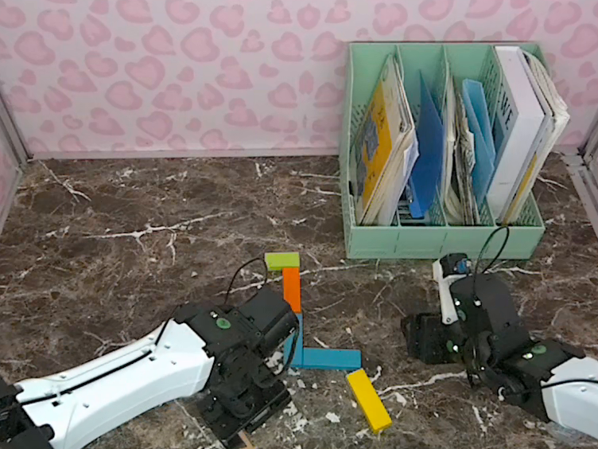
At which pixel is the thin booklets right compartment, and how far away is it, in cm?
(533, 173), 99.2 cm
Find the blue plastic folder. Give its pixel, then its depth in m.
(424, 199), 1.144 m
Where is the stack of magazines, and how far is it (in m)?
(459, 199), 1.028 m
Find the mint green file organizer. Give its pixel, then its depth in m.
(444, 151), 0.958 m
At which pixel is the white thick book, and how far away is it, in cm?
(527, 150), 96.7 cm
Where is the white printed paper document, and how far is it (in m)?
(384, 170), 0.978 m
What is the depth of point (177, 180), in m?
1.195
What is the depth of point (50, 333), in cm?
98.4
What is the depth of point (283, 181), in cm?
119.3
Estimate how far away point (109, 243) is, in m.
1.097
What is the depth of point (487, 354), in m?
0.681
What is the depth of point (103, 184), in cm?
119.2
